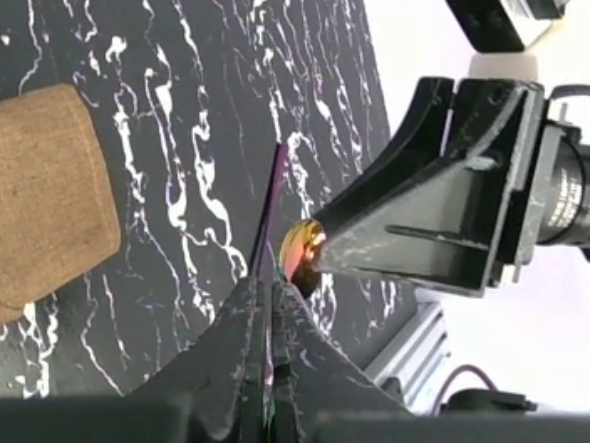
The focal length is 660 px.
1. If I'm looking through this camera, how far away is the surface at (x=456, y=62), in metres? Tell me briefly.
The surface at (x=456, y=62) sits about 0.790 m away.
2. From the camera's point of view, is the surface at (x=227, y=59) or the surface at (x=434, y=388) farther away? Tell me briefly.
the surface at (x=434, y=388)
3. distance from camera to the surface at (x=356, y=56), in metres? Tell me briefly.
0.737 m, roughly.
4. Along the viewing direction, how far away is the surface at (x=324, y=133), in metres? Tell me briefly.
Roughly 0.638 m.
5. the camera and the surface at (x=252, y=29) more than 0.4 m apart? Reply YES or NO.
YES
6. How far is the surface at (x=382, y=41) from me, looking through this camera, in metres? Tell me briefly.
0.816 m.
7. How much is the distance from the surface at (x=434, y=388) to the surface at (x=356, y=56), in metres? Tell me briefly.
That's roughly 0.416 m.
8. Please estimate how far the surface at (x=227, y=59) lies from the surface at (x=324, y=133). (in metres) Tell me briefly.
Estimated: 0.163 m.
